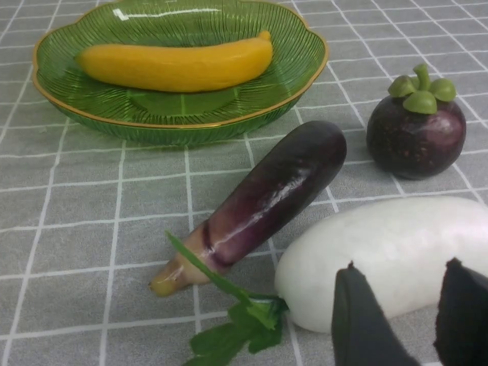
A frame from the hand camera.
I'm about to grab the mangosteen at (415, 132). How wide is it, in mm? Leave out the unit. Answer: 62
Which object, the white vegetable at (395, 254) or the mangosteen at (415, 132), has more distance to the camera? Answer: mangosteen
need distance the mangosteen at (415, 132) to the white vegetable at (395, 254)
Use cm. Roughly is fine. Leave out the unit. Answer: 12
